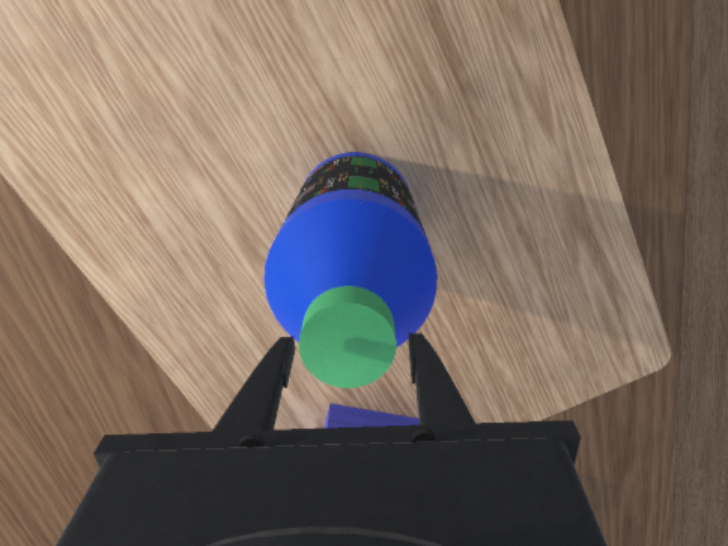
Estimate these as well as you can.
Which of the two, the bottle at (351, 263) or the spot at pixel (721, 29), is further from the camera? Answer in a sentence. The spot at pixel (721, 29) is deeper.
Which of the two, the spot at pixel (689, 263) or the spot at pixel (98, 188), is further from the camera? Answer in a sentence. The spot at pixel (689, 263) is deeper.
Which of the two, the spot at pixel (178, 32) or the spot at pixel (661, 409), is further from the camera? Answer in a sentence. The spot at pixel (661, 409) is deeper.
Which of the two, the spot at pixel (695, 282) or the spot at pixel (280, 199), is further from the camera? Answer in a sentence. The spot at pixel (695, 282) is deeper.
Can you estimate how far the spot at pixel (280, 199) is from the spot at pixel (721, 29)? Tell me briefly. Around 115.4 centimeters.
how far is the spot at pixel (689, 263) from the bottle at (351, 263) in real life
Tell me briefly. About 131.5 centimeters.
